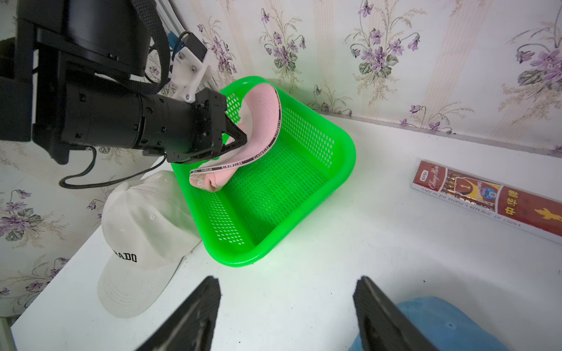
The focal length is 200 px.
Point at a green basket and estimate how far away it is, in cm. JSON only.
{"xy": [246, 216], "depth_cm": 39.6}
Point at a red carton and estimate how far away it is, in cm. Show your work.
Location: (504, 204)
Edges: (486, 215), (498, 183)
Apparent span = √((498 − 486)² + (215 − 183)²) = 34 px
True span ≈ 5.2 cm
Distance from the camera = focal length × true span ÷ apparent span = 200 × 5.2 ÷ 34 = 30.6 cm
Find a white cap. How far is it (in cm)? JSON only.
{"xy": [151, 234], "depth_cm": 33.4}
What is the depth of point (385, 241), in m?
0.310
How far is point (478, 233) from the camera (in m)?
0.283
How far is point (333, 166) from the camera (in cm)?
36.1
